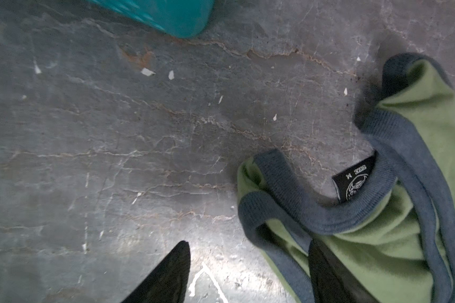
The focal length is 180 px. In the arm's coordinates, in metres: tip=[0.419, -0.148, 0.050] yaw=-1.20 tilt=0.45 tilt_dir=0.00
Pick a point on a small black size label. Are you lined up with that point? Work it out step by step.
Small black size label: pixel (350, 180)
Where the gripper would land: (239, 225)
Gap right in the image ≈ 0.088 m
Gap up in the image ≈ 0.029 m
Image right, in the arm's axes = (cos(yaw), sin(yaw)) = (cos(-1.20), sin(-1.20)) = (0.362, -0.932)
Image up, in the arm's axes = (-sin(yaw), cos(yaw)) = (0.932, 0.362)
Move = gap right * image right + gap up * image up = 0.088 * (0.362, -0.932) + 0.029 * (0.932, 0.362) = (0.059, -0.072) m
New position = tip + move = (0.419, -0.148) + (0.059, -0.072) = (0.478, -0.220) m
Length of the move = sqrt(0.059^2 + (-0.072)^2) = 0.093 m
Lined up (within 0.02 m)? 0.093 >= 0.02, so no
